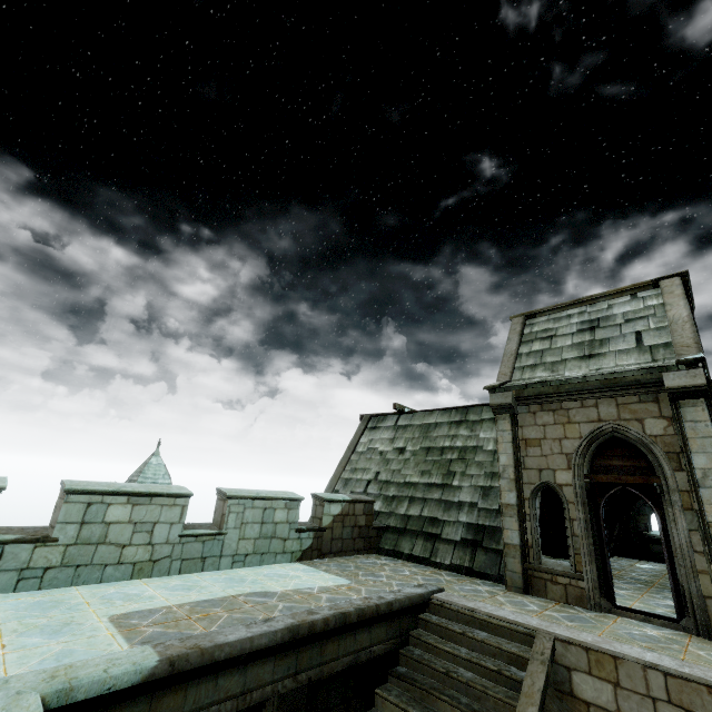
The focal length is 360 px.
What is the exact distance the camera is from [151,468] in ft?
115

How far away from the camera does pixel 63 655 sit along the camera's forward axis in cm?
411

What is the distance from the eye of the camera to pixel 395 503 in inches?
514

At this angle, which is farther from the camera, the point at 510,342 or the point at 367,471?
the point at 367,471

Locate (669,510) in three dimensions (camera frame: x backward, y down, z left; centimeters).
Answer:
(-703, 304, -619)

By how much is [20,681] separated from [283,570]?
5929mm

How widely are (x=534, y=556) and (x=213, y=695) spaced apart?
7146 mm

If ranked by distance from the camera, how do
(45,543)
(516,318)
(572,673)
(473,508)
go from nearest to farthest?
(572,673) → (45,543) → (473,508) → (516,318)

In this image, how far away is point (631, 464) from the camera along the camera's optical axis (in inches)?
307

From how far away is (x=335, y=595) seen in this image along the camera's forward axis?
23.2 ft

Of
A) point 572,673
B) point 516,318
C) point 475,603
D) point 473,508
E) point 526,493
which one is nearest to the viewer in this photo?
point 572,673

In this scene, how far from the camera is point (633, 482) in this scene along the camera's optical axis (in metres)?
7.62

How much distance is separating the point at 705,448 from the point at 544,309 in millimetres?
6223

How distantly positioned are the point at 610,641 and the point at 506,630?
5.20 feet

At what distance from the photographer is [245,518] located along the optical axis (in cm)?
895

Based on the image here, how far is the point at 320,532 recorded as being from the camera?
10.5 metres

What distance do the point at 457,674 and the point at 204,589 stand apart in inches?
189

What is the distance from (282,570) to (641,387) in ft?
30.7

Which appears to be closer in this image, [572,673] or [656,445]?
[572,673]

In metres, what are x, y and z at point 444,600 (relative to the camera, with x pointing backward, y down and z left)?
(-7.32, 5.02, -1.82)

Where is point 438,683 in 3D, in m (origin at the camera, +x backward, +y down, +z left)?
(-6.12, 5.63, -1.42)

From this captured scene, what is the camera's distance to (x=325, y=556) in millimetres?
10469

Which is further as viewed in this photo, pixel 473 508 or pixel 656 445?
pixel 473 508
